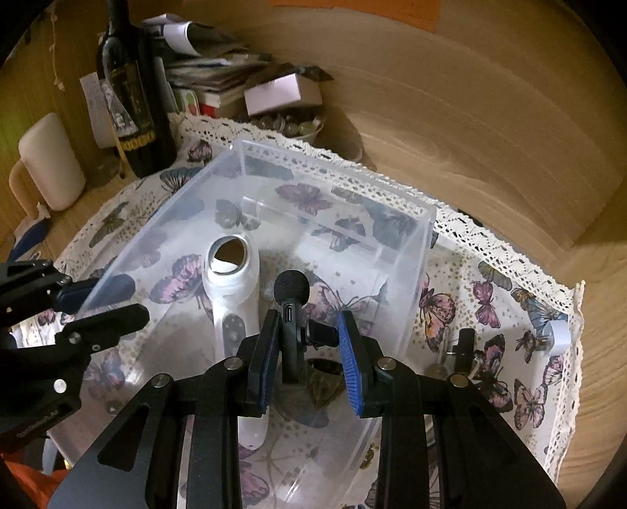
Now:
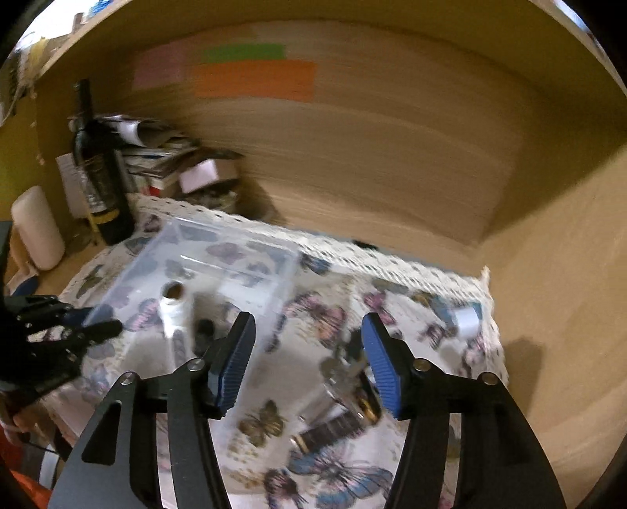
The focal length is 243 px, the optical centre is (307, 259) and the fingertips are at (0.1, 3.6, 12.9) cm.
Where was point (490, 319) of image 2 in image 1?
[576, 339]
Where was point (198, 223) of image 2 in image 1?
[266, 153]
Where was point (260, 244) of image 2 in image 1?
[352, 193]
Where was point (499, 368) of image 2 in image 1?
[573, 394]
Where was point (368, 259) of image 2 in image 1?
[478, 237]
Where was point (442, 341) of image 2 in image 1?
[532, 353]
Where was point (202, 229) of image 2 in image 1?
[271, 163]
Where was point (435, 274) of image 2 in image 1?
[536, 272]
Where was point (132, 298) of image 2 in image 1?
[164, 252]
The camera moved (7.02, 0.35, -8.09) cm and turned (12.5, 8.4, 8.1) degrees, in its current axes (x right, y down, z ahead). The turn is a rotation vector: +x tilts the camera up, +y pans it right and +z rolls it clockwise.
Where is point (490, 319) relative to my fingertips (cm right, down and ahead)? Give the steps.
Match in image 1: (576, 339)
Lens distortion: too large to triangulate
Depth by eye ≈ 23.3 cm
Right of the camera ≈ 23.0 cm
Down from the camera ≈ 7.5 cm
Offset = (right, down, depth) - fingertips = (23.0, 7.5, 23.3) - (0.1, 3.6, 12.9) = (22.9, 3.9, 10.4) cm
Between the fingers? no
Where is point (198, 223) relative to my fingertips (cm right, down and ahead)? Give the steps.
Match in image 1: (266, 153)
Lens distortion: too large to triangulate
Depth by eye ≈ 28.2 cm
Right of the camera ≈ -13.8 cm
Down from the camera ≈ -4.6 cm
Offset = (right, down, depth) - fingertips = (-13.8, -4.6, 28.2) - (0.1, 3.6, 12.9) = (-13.9, -8.2, 15.3) cm
Between the fingers? no
